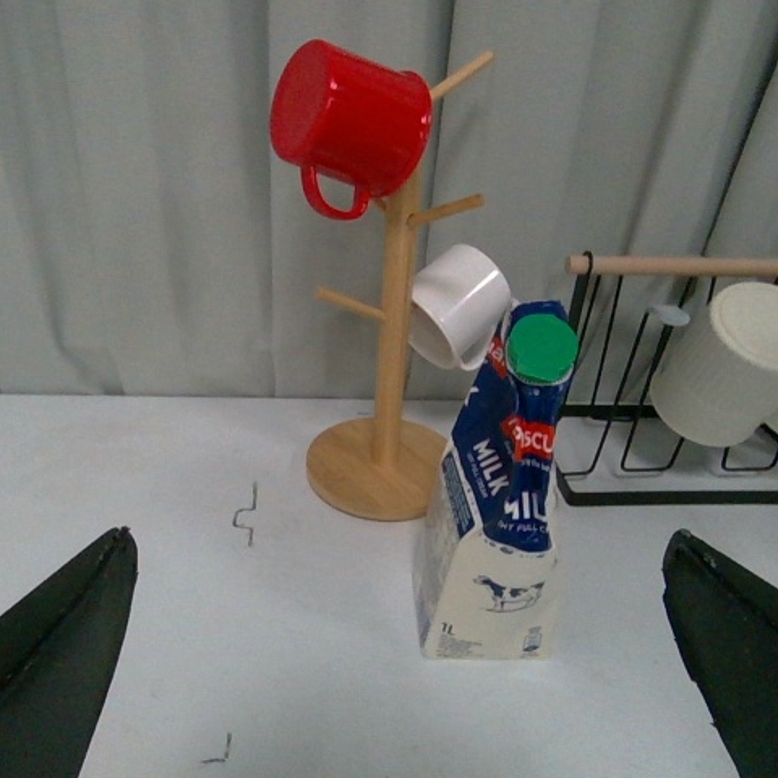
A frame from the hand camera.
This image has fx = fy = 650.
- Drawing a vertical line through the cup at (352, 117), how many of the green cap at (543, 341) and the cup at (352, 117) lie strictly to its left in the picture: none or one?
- None.
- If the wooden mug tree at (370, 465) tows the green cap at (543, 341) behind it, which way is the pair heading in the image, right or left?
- Left.
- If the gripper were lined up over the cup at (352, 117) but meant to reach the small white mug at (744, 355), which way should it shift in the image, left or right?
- Right.
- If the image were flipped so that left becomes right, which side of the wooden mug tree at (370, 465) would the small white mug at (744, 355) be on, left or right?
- Left.
